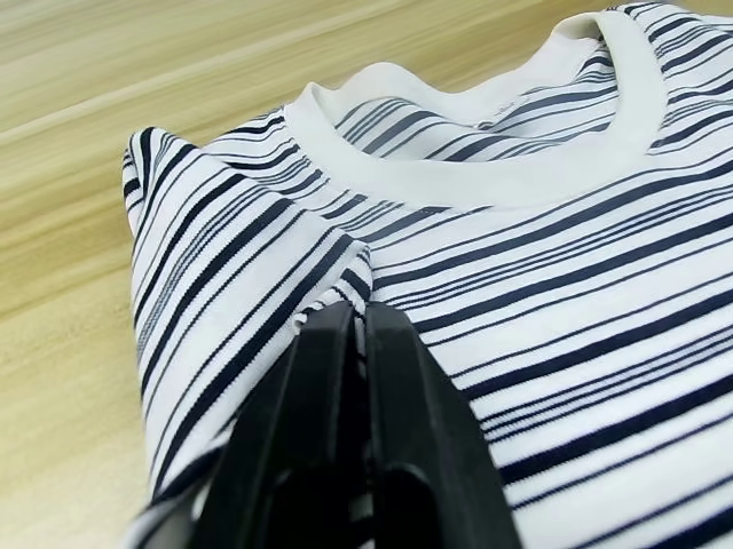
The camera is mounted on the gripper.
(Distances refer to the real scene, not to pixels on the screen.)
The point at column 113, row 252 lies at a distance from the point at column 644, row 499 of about 6 in.
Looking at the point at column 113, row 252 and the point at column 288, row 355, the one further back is the point at column 113, row 252.
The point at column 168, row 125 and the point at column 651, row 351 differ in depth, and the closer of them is the point at column 651, row 351.
